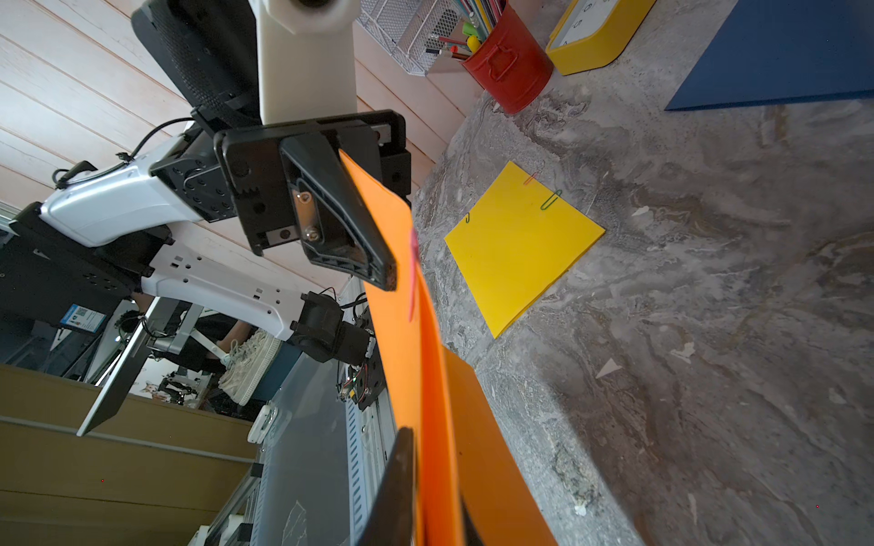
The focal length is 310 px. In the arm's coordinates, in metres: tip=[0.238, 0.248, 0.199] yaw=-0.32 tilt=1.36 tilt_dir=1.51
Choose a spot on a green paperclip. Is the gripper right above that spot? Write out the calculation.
Green paperclip: pixel (551, 200)
Spot straight below the gripper: (667, 515)
Error right in the picture: about 0.020 m (measured in the arm's xy plane; from this camera angle, the point appears left of the landing spot)
Error up in the picture: about 0.277 m
Picture right, in the arm's axes = (cos(yaw), sin(yaw)) = (cos(-0.32), sin(-0.32)) = (0.949, -0.315)
Picture up, in the arm's axes = (-sin(yaw), cos(yaw)) = (0.315, 0.949)
Move = error right * picture right + error up * picture up = 0.020 * (0.949, -0.315) + 0.277 * (0.315, 0.949) = (0.106, 0.257) m
Target = tip + move = (0.238, 0.248) + (0.106, 0.257) = (0.344, 0.505) m
Length of the move = sqrt(0.106^2 + 0.257^2) = 0.278 m
Lined up (within 0.02 m)? 0.278 >= 0.02, so no
